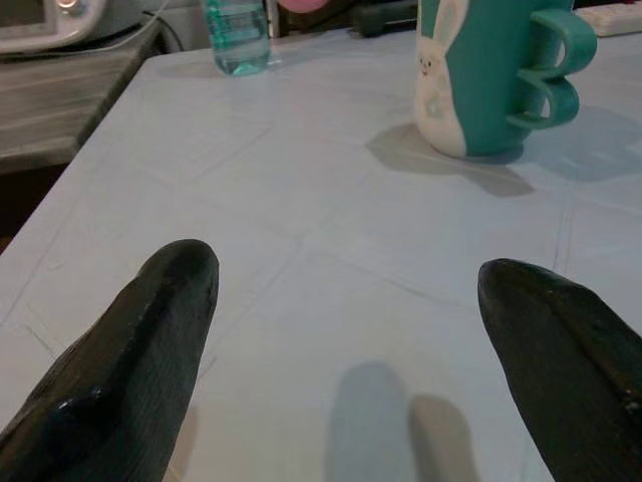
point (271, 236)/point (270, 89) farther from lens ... point (270, 89)
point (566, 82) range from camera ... 195 mm
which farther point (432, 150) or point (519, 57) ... point (432, 150)
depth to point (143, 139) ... 338 mm
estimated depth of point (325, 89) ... 395 mm
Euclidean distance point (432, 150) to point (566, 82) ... 90 mm
